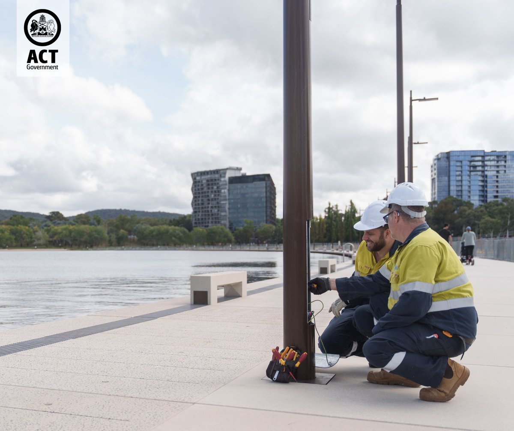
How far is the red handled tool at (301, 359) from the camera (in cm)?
485.9
